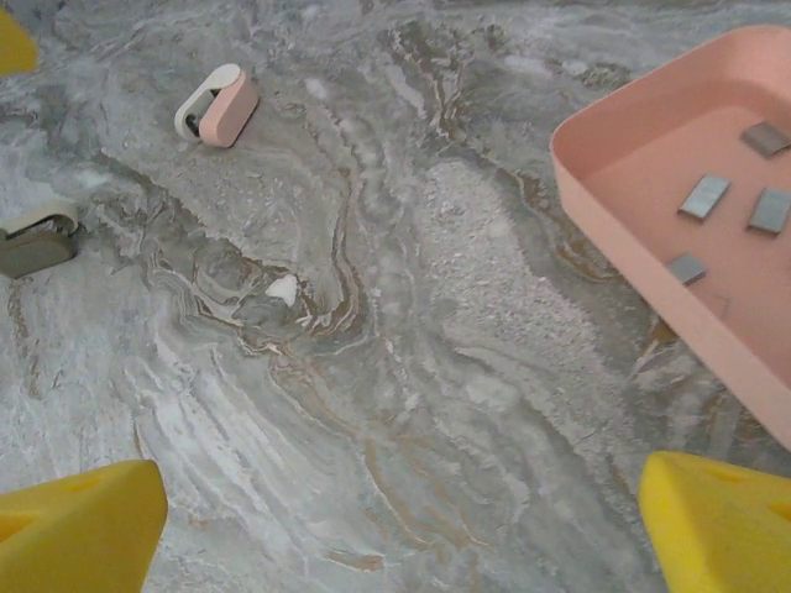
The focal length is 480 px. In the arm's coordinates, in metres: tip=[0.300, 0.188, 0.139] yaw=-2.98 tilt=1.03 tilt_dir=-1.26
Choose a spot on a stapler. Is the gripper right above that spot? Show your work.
Stapler: pixel (213, 117)
Where the gripper would land: (477, 542)
Gap right in the image ≈ -0.156 m
Gap up in the image ≈ 0.276 m
Image right, in the arm's axes = (cos(yaw), sin(yaw)) = (cos(-2.98), sin(-2.98)) = (-0.987, -0.161)
Image up, in the arm's axes = (-sin(yaw), cos(yaw)) = (0.161, -0.987)
Move = gap right · image right + gap up · image up = -0.156 · (-0.987, -0.161) + 0.276 · (0.161, -0.987) = (0.198, -0.247) m
New position = tip + move = (0.300, 0.188) + (0.198, -0.247) = (0.498, -0.059) m
Length of the move = √(0.198² + (-0.247)²) = 0.317 m
Lined up (within 0.02 m)? 0.317 ≥ 0.02, so no
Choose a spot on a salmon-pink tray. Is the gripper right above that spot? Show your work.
Salmon-pink tray: pixel (630, 155)
Where the gripper would land: (477, 542)
Gap right in the image ≈ 0.105 m
Gap up in the image ≈ 0.186 m
Image right, in the arm's axes = (cos(yaw), sin(yaw)) = (cos(-2.98), sin(-2.98)) = (-0.987, -0.161)
Image up, in the arm's axes = (-sin(yaw), cos(yaw)) = (0.161, -0.987)
Move = gap right · image right + gap up · image up = 0.105 · (-0.987, -0.161) + 0.186 · (0.161, -0.987) = (-0.074, -0.200) m
New position = tip + move = (0.300, 0.188) + (-0.074, -0.200) = (0.226, -0.012) m
Length of the move = √((-0.074)² + (-0.200)²) = 0.213 m
Lined up (within 0.02 m)? 0.213 ≥ 0.02, so no
